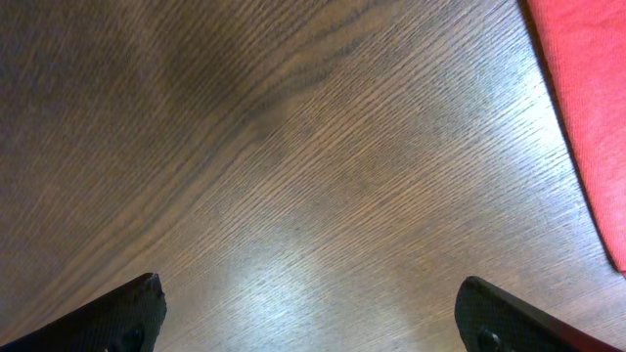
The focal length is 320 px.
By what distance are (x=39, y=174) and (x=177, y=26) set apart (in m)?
0.130

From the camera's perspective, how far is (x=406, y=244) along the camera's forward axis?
0.637 ft

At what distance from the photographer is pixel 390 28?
0.440 feet

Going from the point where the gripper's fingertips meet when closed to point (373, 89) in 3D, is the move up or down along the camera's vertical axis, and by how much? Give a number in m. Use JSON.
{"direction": "up", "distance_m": 0.075}

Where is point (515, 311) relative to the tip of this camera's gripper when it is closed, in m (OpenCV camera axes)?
(0.046, -0.004, -0.025)

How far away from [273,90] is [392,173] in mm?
75

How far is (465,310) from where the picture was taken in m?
0.091

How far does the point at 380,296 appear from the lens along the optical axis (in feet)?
0.721

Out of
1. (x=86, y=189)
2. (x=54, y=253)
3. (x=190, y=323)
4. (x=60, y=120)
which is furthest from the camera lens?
(x=190, y=323)

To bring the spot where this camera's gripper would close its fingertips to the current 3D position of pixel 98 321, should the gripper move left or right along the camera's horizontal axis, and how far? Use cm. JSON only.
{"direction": "left", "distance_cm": 4.4}

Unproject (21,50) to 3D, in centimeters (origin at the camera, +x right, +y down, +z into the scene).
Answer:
(-13.8, -5.9, 15.0)

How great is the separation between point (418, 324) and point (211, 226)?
16.5cm

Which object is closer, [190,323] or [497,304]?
[497,304]

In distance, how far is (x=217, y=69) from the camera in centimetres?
14.8

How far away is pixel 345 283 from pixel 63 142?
190 millimetres

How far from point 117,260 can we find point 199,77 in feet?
0.497

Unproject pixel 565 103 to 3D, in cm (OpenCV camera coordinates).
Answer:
(11.5, -3.2, 14.2)

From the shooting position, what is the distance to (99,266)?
0.739ft

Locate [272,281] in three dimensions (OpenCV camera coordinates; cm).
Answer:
(-2.6, 7.3, 21.9)

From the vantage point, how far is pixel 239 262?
212 millimetres

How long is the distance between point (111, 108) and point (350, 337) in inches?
8.91

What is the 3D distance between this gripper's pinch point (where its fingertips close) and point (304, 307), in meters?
0.150

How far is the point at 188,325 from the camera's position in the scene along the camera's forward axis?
0.833 feet

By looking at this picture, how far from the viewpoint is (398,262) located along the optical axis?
0.202 metres

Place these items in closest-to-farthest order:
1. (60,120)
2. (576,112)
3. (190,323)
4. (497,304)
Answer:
(497,304) → (576,112) → (60,120) → (190,323)

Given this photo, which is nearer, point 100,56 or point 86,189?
point 100,56

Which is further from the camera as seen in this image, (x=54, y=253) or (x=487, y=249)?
(x=54, y=253)
